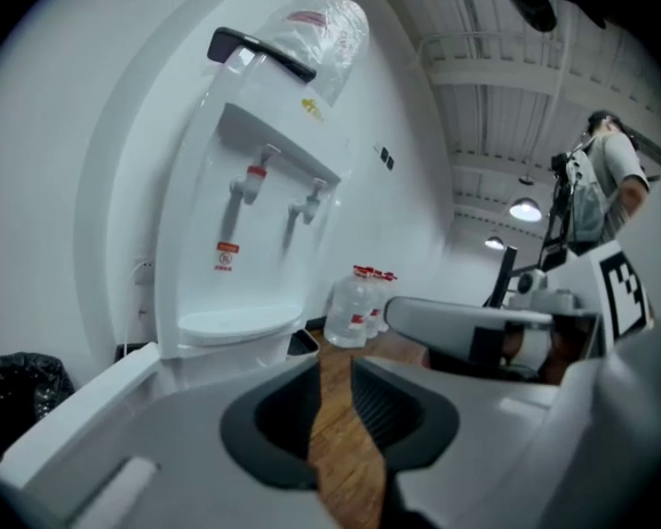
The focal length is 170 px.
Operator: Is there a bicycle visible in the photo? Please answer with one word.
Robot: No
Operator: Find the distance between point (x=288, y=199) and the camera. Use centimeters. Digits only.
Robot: 29
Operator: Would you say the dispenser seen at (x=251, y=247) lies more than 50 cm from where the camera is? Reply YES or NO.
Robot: NO
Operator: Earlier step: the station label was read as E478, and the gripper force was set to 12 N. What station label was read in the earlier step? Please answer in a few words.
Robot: Station label E478
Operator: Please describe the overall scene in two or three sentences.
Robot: A white water dispenser with two taps stands against a white wall, with large clear water bottles on the floor beyond it. A dark gripper is visible in the foreground above a wooden floor. At the right, a person wearing a cap and a backpack stands beneath a high white ceiling with hanging lamps.
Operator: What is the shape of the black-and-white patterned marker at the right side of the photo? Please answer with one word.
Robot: Square
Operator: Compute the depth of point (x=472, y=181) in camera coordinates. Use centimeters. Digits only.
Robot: 294
